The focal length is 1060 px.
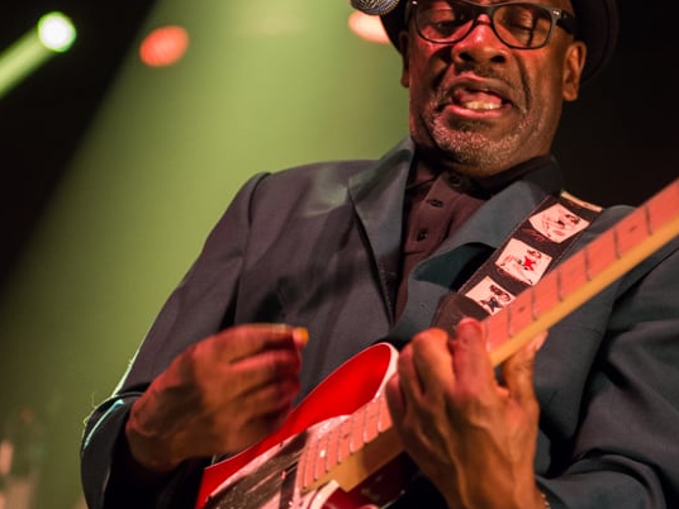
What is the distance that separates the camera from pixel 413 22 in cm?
255

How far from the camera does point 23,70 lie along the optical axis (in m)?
4.93

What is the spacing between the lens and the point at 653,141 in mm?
4062

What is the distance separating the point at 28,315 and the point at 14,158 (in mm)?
837

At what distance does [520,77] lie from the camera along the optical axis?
2385 millimetres

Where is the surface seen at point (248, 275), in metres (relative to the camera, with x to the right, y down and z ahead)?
(-0.19, 0.04, 2.29)

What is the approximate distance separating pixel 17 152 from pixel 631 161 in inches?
106

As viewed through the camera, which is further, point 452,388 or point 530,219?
point 530,219

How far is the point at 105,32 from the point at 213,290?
9.25 ft

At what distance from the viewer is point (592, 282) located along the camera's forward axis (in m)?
1.47

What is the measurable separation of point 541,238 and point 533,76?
473 mm

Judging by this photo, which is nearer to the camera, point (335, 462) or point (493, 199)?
point (335, 462)

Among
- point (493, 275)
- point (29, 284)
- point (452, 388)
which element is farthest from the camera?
point (29, 284)

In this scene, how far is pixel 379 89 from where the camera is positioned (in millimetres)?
4251

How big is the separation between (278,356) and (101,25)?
3413mm

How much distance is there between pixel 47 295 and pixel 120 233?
1.27 feet

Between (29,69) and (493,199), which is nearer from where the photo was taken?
(493,199)

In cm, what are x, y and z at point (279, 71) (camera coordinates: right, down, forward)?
(-25, -75, 439)

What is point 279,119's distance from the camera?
4.29 metres

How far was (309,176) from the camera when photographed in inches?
98.0

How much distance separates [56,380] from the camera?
4069 mm

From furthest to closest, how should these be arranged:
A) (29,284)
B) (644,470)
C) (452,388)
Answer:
(29,284)
(644,470)
(452,388)

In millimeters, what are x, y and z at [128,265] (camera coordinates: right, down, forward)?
(-824, 42, 4224)
